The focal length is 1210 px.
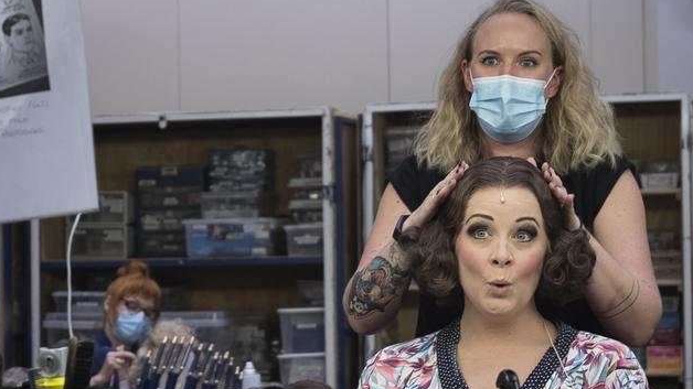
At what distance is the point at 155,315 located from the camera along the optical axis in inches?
175

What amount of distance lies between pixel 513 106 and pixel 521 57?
4.5 inches

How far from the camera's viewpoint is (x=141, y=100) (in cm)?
570

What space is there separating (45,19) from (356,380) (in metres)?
2.89

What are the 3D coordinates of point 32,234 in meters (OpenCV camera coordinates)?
(-1.32, 0.17, 5.10)

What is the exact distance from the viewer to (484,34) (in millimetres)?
1904

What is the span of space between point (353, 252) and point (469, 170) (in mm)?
3459

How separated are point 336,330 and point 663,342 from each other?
4.28 ft

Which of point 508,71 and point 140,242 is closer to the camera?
point 508,71

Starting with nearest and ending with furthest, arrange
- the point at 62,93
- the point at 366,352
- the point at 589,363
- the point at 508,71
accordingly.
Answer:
the point at 589,363, the point at 508,71, the point at 62,93, the point at 366,352

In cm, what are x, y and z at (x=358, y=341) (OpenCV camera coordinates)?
(5, 62, 510)

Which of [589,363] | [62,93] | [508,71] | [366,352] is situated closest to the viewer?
[589,363]

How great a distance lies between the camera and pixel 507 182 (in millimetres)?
1643

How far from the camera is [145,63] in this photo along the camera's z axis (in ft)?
18.7

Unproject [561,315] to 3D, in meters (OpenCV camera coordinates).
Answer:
(0.32, 0.18, 1.82)

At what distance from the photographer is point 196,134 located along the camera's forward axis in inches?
217

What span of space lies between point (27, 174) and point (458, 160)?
1.01m

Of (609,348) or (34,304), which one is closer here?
(609,348)

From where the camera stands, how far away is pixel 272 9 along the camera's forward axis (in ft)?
18.4

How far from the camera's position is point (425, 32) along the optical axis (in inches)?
215

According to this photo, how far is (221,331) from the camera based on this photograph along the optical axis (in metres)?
5.10

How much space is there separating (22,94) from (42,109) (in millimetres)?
54

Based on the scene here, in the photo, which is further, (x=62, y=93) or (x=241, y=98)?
(x=241, y=98)
